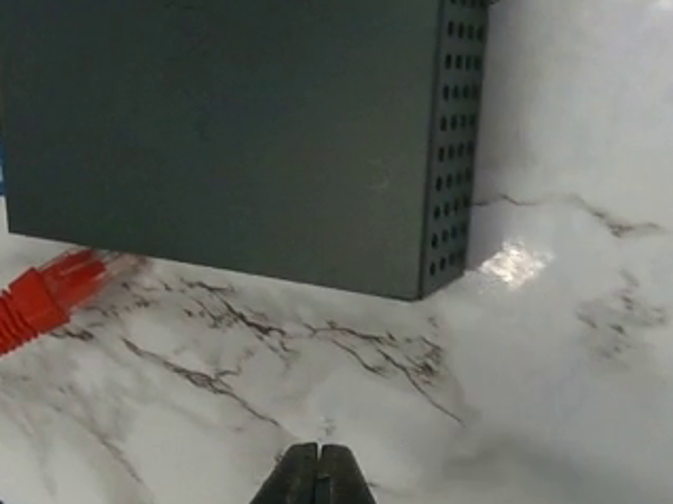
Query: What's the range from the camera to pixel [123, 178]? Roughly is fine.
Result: About 17 cm from the camera.
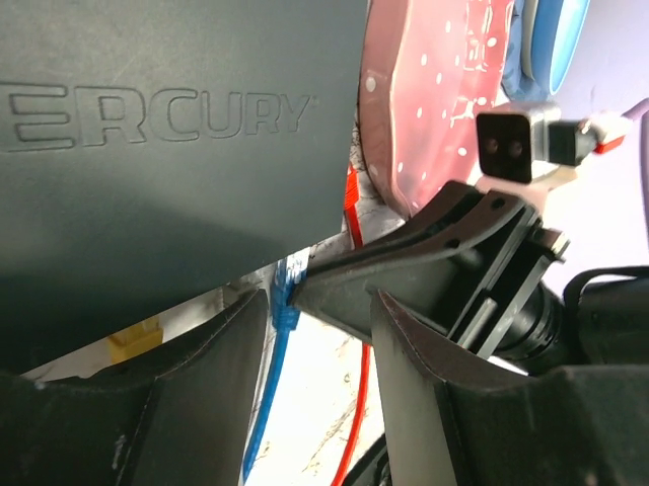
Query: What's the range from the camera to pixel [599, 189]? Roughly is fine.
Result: About 63 cm from the camera.
